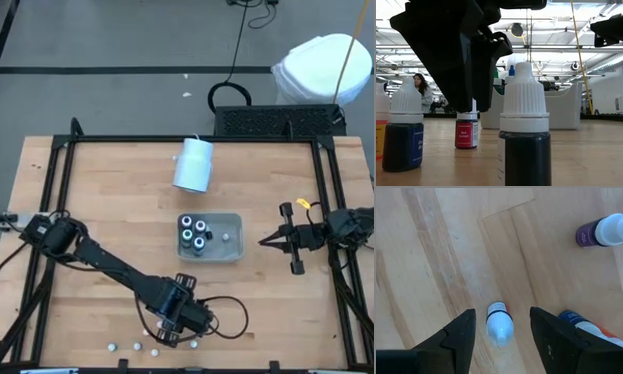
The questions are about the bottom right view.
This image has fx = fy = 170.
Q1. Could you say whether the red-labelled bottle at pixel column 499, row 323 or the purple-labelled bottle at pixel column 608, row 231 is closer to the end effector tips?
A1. It's the red-labelled bottle that's closer.

